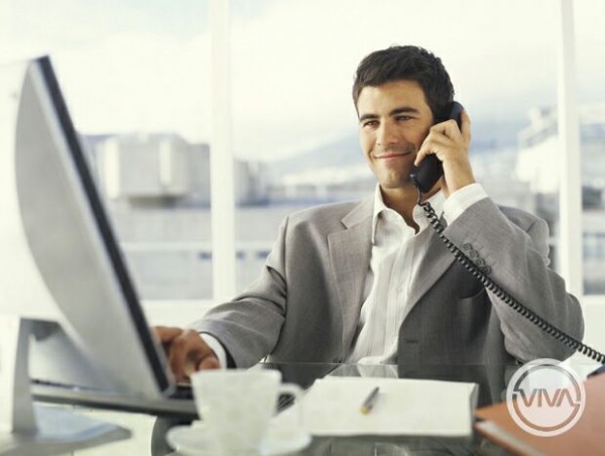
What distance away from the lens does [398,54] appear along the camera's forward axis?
6.03 feet

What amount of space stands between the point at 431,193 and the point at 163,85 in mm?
2657

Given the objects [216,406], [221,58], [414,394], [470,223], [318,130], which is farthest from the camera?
[318,130]

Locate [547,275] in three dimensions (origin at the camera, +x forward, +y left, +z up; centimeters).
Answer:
(157, -48, -9)

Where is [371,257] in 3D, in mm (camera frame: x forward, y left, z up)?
(1844, -158, -68)

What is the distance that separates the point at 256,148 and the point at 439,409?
140 inches

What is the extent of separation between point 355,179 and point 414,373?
369 centimetres

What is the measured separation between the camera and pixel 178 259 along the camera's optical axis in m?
5.69

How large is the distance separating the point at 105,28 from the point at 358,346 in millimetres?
3010

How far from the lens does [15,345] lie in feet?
3.19

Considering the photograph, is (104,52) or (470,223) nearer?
(470,223)

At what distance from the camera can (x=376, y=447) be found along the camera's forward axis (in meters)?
0.97

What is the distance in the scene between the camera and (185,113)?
168 inches

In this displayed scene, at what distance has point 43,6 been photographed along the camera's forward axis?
13.6 ft

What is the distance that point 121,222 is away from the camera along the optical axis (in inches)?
238

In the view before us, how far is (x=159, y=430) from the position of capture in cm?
110

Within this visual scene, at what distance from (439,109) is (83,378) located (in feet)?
3.80

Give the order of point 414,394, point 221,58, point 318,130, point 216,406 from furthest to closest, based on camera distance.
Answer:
1. point 318,130
2. point 221,58
3. point 414,394
4. point 216,406

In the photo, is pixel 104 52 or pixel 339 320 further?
pixel 104 52

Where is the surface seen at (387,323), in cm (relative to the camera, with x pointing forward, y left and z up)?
(176, -19, -21)

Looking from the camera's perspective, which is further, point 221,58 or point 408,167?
point 221,58

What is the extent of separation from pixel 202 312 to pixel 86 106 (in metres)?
1.26

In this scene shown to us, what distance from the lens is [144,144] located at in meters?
4.74
